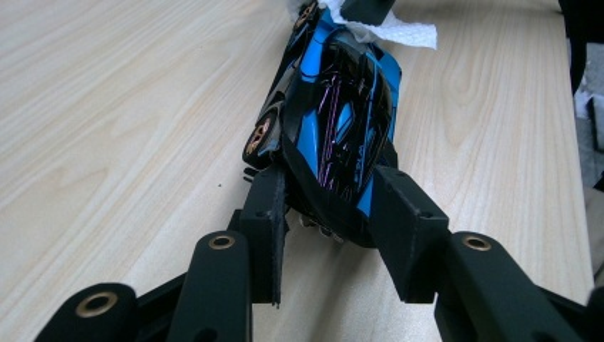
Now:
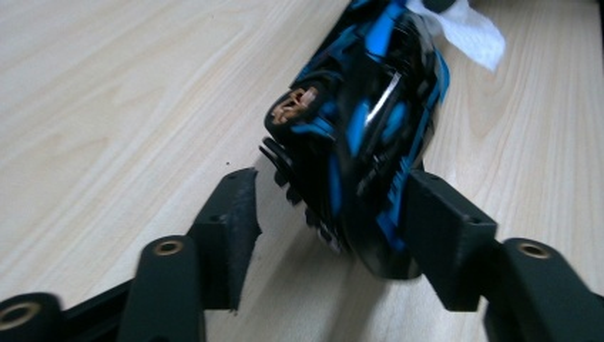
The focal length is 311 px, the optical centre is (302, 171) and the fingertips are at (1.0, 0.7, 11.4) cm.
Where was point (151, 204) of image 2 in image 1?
[150, 227]
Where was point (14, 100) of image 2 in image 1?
[21, 138]
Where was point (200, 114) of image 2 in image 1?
[192, 141]
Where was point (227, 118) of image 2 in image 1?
[217, 143]
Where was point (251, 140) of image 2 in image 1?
[240, 162]
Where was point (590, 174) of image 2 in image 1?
[558, 175]
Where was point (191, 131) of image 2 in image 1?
[185, 157]
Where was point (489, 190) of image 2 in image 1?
[464, 196]
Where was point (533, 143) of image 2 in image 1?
[505, 149]
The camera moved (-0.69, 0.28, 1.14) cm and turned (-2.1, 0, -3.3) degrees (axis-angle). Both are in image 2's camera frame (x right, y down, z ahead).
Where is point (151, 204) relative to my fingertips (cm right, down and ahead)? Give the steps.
In image 1: (150, 227)
Lens distortion: small
With the camera's turn undone = (150, 227) rotated by (2.1, 0, 3.3) degrees = (148, 207)
Shift in x = 148 - 151 = -3 px, too small to triangulate
Depth by eye ≈ 13.5 cm
Right of the camera = (x - centre x) × depth / focal length = (151 - 302) × 13.5 / 311 = -6.6 cm
Down from the camera = (y - centre y) × depth / focal length = (204 - 171) × 13.5 / 311 = 1.4 cm
Offset = (right, down, depth) - fingertips = (-6.6, 1.4, 13.5) - (1.0, 0.7, 11.4) = (-7.6, 0.7, 2.1) cm
Between the fingers? no
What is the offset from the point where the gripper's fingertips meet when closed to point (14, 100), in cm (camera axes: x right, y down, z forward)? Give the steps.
In image 1: (21, 138)
Lens distortion: small
With the camera's turn undone = (21, 138) rotated by (2.1, 0, 3.3) degrees = (22, 110)
Shift in y = 110 - 100 = 10 px
Pixels from centre = 110 - 171 = -61 px
Depth = (focal length × move down - pixels from centre × move ahead) / shift = (311 × 0.28 - (-61) × 1.14) / 10 = (87.08 - (-69.54)) / 10 = 156.62 / 10 = 15.7 cm
Right of the camera ≈ -14.7 cm
Down from the camera ≈ -3.6 cm
Offset = (right, down, depth) - fingertips = (-14.7, -3.6, 15.7) - (1.0, 0.7, 11.4) = (-15.7, -4.3, 4.3) cm
Between the fingers? no
